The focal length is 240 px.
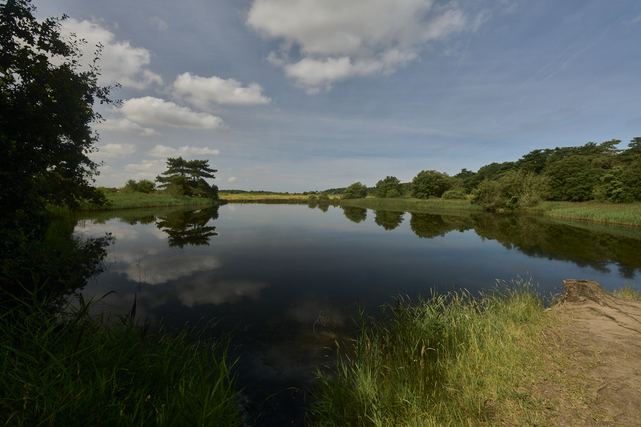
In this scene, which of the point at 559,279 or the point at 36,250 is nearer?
the point at 36,250

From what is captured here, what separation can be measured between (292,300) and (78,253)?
799 cm

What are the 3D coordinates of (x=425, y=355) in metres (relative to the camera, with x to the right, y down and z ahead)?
(1.39, 1.88, 3.22)

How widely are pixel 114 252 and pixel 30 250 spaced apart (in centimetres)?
527

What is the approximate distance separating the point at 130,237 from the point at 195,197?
37.2m

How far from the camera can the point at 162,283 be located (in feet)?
22.3

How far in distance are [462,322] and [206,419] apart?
12.8 ft

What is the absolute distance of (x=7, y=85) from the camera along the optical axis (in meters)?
4.82

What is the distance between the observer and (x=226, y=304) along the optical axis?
5738 millimetres

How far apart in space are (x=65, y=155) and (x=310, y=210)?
3383cm

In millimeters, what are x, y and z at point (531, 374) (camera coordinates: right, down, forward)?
(2458, 1880, 2844)

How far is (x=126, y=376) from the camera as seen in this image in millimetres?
2217

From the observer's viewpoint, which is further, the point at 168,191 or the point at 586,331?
the point at 168,191

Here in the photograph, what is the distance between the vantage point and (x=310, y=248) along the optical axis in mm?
11898

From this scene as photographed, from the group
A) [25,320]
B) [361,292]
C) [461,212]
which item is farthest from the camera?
[461,212]

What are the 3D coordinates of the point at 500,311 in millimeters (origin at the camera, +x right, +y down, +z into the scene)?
(3176, 1734, 4312)

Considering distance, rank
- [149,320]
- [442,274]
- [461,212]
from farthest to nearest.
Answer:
1. [461,212]
2. [442,274]
3. [149,320]

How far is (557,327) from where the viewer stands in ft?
13.0

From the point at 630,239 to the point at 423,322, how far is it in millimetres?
19414

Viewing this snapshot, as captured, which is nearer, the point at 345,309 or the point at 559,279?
the point at 345,309

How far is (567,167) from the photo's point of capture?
39938 mm

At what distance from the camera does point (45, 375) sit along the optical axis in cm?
161

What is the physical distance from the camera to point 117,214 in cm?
2236
